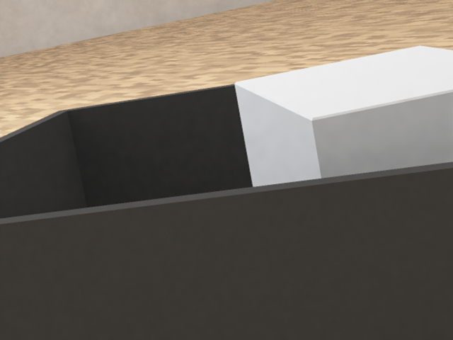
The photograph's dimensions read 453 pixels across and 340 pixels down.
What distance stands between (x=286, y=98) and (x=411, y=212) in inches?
4.95

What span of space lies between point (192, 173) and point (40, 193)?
93mm

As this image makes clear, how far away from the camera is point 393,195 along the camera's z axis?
0.329 metres

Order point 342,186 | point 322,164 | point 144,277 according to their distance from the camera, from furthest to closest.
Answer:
1. point 322,164
2. point 144,277
3. point 342,186

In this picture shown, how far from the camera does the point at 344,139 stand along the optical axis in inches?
15.13

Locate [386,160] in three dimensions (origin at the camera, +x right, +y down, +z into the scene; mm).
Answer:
(56, -3, 388)

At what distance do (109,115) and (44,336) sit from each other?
303 millimetres

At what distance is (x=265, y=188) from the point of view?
1.118 ft

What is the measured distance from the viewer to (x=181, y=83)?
1.440 meters

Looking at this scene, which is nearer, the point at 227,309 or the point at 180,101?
the point at 227,309

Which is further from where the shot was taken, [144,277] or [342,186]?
[144,277]

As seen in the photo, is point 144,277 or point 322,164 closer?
point 144,277

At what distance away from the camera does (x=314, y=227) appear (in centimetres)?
33.6

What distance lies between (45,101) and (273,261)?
1.228m

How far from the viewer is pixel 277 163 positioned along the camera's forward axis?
1.524ft

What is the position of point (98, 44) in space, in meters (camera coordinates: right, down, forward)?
(-0.318, -0.313, 2.745)

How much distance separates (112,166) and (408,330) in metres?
0.352

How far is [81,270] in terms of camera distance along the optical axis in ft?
1.175

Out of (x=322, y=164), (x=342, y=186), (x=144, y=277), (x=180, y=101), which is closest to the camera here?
(x=342, y=186)

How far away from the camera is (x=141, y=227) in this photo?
1.147 feet

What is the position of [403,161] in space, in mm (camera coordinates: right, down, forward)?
(63, -3, 389)

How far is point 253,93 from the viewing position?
1.607 ft

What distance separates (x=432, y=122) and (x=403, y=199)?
0.068 metres
